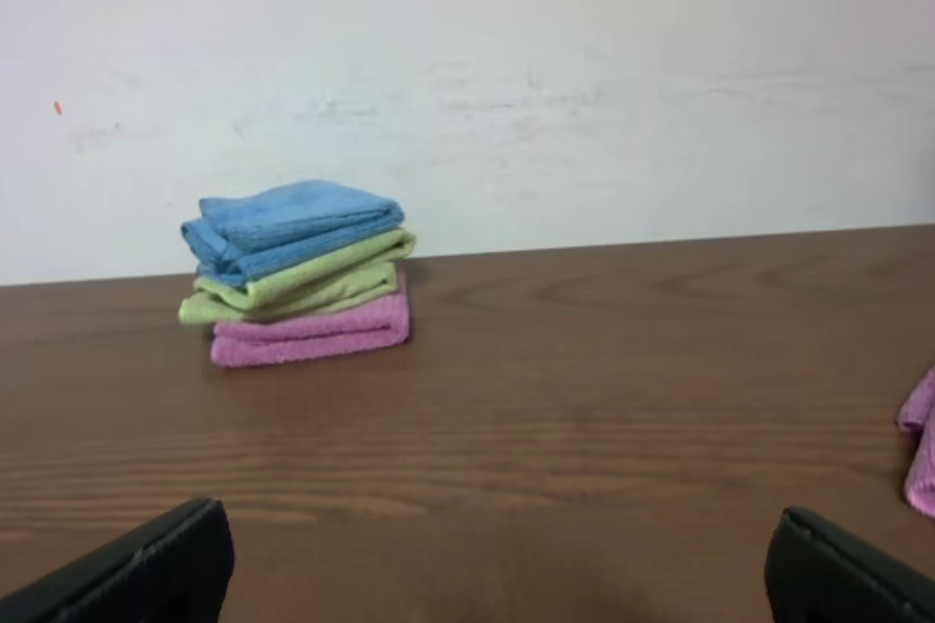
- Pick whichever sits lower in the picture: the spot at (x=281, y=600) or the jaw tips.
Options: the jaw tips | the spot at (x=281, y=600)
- the spot at (x=281, y=600)
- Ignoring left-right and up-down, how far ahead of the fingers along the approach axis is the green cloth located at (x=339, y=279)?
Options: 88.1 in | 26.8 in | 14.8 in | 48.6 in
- 14.8 in
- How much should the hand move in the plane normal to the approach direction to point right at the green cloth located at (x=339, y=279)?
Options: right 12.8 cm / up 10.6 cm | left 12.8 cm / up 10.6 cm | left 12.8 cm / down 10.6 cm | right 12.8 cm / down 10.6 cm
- left 12.8 cm / down 10.6 cm
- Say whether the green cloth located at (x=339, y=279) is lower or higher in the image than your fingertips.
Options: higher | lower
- higher
